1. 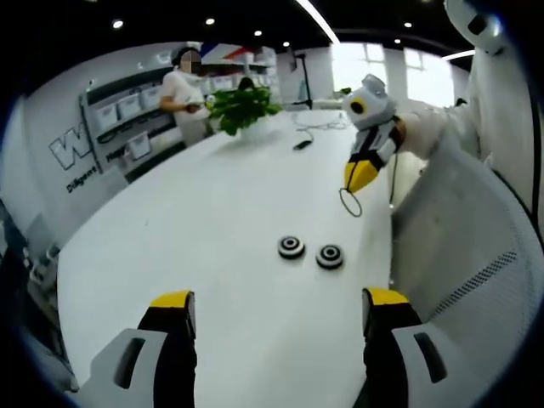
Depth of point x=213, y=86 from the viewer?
Roughly 87.2 in.
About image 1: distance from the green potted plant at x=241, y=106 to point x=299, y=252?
Approximately 27.6 in.
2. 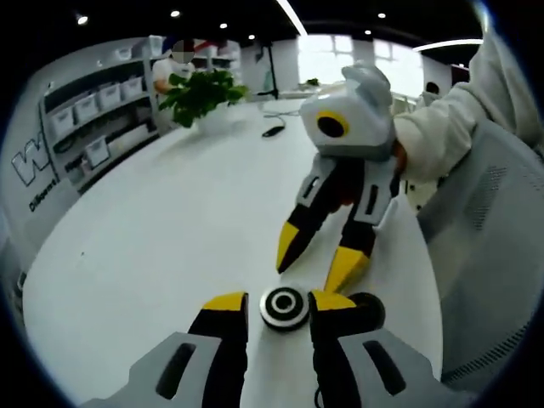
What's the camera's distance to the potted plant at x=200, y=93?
The potted plant at x=200, y=93 sits about 20.3 in away.
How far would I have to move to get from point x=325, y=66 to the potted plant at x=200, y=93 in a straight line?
Straight line: 189.0 in.
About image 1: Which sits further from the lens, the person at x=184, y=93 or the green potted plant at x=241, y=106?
It would be the person.
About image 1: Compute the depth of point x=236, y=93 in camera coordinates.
27.8 in, roughly.
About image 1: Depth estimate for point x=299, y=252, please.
Maybe 10.8 in.
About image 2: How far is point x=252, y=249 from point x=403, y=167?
Roughly 7.5 in.
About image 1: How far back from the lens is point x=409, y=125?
Looks like 8.8 in.
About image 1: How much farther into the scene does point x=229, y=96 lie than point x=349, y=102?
Looks like 20.1 in.
